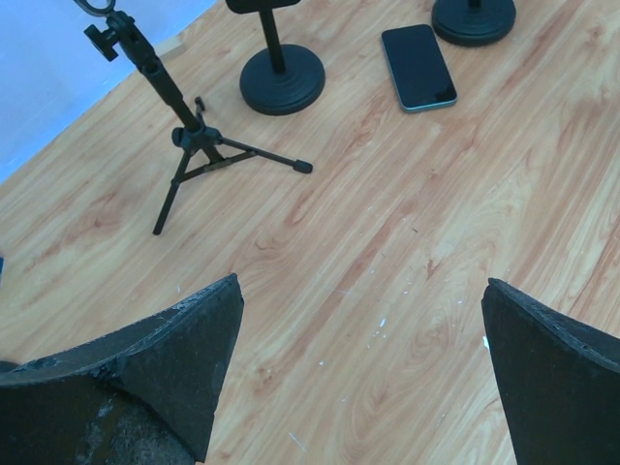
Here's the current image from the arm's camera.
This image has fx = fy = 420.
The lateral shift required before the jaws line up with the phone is 7.2 cm to the right.
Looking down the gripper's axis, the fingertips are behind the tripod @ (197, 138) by 27.2 cm.
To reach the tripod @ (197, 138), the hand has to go left.
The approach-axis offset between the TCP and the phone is 40.3 cm.
